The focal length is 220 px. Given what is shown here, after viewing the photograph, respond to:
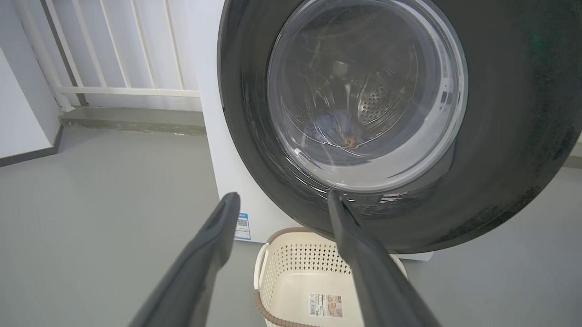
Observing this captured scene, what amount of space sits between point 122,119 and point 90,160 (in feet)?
0.830

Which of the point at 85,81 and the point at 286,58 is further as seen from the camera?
the point at 85,81

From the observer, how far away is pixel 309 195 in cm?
45.7

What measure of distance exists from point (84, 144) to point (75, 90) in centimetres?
29.6

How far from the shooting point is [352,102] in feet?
1.382

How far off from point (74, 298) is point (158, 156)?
2.161 feet

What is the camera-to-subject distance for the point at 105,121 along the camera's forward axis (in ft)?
3.856

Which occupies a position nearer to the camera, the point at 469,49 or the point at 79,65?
the point at 469,49

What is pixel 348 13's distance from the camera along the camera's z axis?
1.113 ft

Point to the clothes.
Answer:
[333,129]

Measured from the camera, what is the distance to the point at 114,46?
0.990m

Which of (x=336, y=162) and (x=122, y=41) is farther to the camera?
(x=122, y=41)

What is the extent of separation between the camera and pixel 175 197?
2.677 feet

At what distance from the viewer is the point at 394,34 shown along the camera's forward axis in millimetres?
346

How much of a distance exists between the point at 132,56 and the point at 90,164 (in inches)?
21.37

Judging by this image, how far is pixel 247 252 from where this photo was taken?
0.630m

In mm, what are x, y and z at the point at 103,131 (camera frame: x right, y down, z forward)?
(-1080, -155, 1258)

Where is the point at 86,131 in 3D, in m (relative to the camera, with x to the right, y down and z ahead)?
(-1.194, -0.151, 1.264)
